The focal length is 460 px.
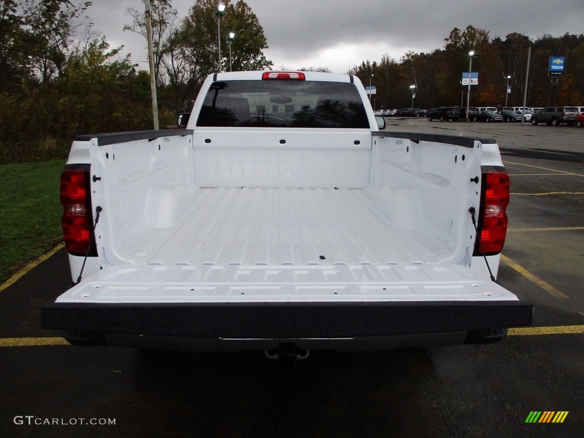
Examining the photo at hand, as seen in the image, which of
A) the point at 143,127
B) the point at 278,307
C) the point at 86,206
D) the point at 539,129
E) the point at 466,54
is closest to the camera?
the point at 278,307

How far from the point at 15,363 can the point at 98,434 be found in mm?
1179

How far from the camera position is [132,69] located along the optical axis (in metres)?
32.5

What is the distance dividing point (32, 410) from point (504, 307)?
2749 mm

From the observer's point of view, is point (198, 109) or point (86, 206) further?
point (198, 109)

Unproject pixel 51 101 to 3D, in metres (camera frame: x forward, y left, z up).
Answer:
(17.55, 9.17, 4.46)

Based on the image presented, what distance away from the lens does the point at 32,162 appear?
1438cm

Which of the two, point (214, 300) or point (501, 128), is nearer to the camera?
point (214, 300)

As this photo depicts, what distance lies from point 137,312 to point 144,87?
109 feet

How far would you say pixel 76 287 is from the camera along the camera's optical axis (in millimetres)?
2322

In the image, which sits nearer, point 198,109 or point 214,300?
point 214,300

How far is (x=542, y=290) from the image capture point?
15.5 feet

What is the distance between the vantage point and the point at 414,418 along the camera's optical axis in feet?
9.04

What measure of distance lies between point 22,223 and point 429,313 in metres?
6.93

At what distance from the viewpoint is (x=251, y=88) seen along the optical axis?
4.80 metres

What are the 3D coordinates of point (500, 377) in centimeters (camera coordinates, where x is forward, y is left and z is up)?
(318, -144, -110)

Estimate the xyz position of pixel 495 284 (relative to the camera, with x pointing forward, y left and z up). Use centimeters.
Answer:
(240, -106, -34)

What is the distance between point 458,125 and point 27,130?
40.2 m

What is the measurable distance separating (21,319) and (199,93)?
2.70m

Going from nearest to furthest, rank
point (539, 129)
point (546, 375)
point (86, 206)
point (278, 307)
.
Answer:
point (278, 307), point (86, 206), point (546, 375), point (539, 129)

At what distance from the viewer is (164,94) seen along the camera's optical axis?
36844 mm

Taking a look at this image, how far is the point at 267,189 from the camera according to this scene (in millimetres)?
4809

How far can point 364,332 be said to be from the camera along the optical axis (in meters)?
2.12
